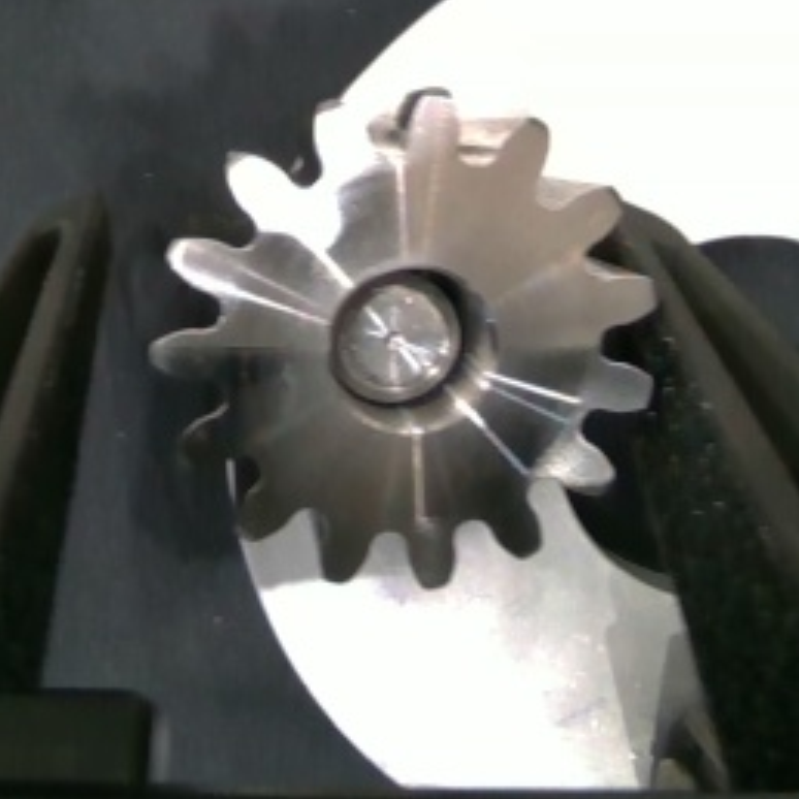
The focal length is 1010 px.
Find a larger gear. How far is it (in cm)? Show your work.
Location: (404, 345)
Endpoints: (188, 433), (593, 259)
Size in pixels = √((593 - 188)² + (433 - 259)²) = 441 px
True size ≈ 4.5 cm
Distance from the camera = focal length × true size / size in pixels = 1010 × 4.5 / 441 = 10.3 cm
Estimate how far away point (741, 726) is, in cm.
8.3
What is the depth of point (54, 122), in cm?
13.4
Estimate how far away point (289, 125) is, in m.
0.134
